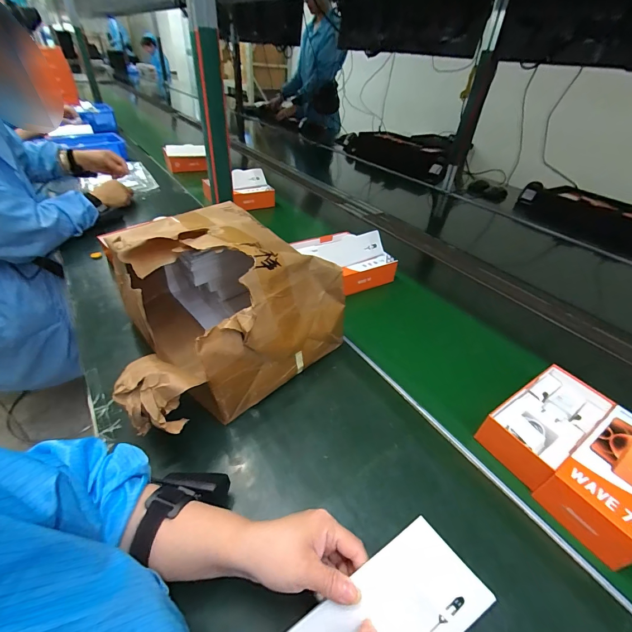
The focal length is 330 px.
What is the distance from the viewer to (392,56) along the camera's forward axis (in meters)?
1.333

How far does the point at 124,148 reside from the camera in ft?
4.252

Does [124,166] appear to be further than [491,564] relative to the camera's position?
Yes

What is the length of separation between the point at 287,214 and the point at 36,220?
2.271 ft

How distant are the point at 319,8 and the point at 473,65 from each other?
3.434 feet

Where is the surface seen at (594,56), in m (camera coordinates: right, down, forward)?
(0.739, -0.690, 0.875)

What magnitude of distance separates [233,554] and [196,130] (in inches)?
89.69

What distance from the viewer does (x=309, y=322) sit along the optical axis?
1.633 ft

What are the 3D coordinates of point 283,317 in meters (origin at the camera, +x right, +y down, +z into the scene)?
(-0.046, 0.003, 0.464)

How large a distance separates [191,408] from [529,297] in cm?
73.4

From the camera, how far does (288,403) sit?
0.493 m

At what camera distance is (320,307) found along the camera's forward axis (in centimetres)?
50.7

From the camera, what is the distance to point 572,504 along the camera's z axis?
1.181ft

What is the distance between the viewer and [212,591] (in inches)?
12.42

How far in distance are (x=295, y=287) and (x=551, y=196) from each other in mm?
1237

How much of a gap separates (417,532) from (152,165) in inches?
58.19

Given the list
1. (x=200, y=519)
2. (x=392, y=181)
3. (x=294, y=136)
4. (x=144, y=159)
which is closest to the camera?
(x=200, y=519)

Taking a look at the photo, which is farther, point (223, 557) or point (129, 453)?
point (129, 453)

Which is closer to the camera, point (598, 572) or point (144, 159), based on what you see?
point (598, 572)

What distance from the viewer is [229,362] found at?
1.347 ft

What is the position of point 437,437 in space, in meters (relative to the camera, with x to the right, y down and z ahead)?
(0.166, 0.166, 0.448)

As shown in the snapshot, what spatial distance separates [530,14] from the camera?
3.027 feet

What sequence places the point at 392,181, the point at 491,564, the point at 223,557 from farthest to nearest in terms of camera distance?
the point at 392,181
the point at 491,564
the point at 223,557
